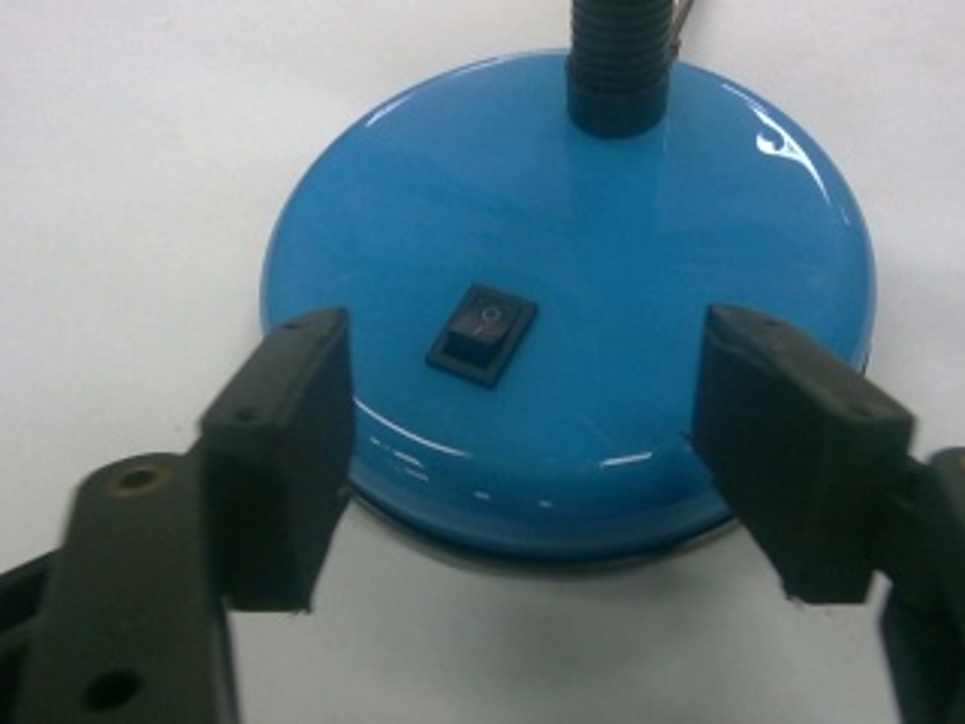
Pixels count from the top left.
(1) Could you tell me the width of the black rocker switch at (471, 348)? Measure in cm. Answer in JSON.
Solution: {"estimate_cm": 1.4}
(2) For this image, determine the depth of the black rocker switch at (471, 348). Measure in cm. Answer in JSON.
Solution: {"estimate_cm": 12.8}
